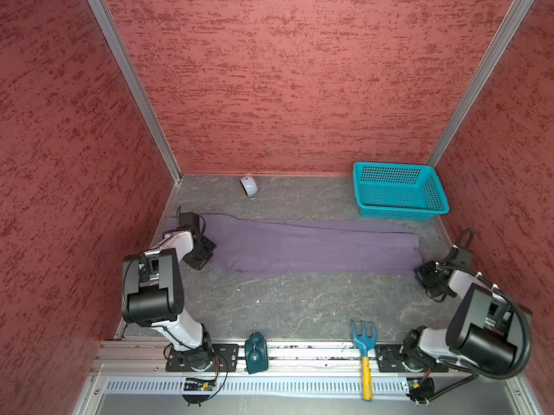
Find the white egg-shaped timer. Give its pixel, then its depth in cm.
(248, 183), 108.9 cm
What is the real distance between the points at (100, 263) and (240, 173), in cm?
67.7
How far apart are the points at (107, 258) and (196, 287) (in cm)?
28.6
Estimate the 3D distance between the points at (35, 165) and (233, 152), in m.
0.689
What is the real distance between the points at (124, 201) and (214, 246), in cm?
34.8
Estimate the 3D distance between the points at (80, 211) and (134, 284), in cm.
37.4
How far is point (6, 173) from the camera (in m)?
0.513
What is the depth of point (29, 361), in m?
0.564
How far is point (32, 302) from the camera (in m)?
0.565
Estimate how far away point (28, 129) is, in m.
0.556
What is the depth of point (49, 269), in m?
0.604
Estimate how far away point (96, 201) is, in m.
0.749
